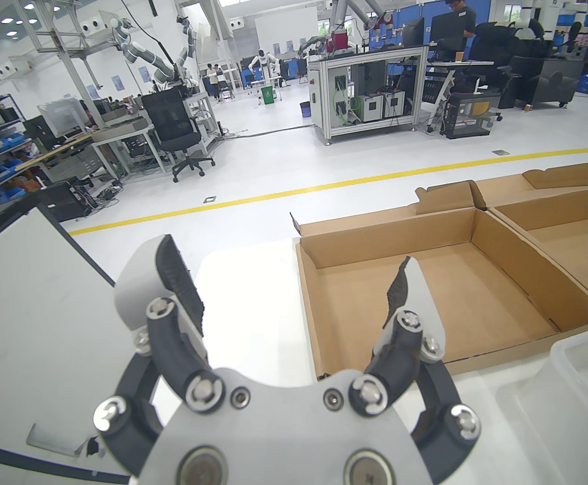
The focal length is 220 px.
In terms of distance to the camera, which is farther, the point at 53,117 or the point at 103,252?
the point at 53,117

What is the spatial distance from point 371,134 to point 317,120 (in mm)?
761

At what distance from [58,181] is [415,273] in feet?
13.046

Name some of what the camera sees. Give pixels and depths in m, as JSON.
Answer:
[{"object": "desk", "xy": [104, 139], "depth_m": 2.922}, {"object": "black office chair", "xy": [176, 127], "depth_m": 2.740}, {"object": "green bin", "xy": [268, 95], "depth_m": 5.465}]

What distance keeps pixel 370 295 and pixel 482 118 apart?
3.396 meters

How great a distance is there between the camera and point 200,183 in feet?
8.834

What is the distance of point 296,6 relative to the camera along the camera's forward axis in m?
4.757

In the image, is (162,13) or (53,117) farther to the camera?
(162,13)

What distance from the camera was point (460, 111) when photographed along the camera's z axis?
2363 mm

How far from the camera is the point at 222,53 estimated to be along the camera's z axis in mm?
5554

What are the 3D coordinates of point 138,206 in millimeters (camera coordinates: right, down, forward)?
(-1762, -459, 2555)

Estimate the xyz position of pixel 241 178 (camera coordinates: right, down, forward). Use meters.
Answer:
(-0.525, -0.787, 2.570)

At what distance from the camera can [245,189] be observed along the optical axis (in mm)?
2342

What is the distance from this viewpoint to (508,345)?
24.7 centimetres

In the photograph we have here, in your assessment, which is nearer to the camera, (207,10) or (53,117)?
(53,117)

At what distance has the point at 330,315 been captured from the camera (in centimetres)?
32.7

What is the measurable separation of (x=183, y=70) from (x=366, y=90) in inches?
112.33

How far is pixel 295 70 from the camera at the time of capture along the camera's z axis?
227.85 inches
